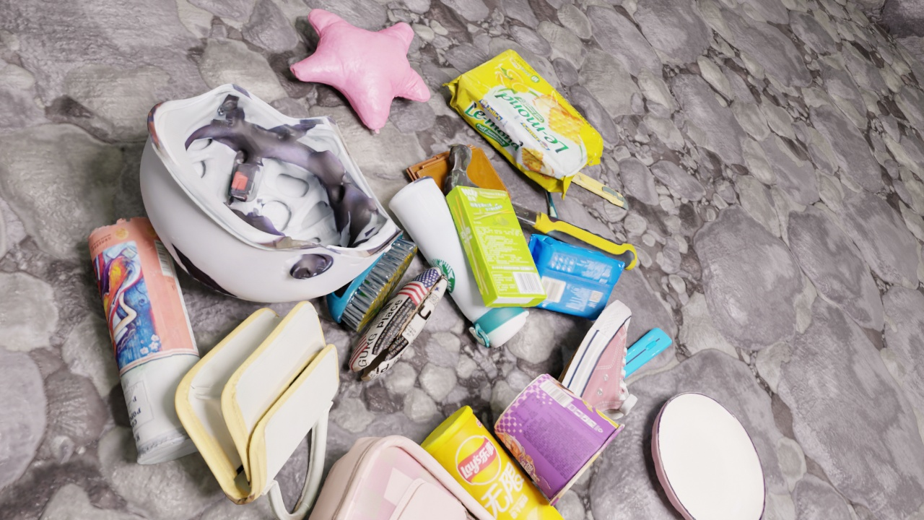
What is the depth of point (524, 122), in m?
0.98
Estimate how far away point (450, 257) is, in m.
0.79
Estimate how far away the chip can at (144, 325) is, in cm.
60.1
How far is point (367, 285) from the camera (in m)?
0.73
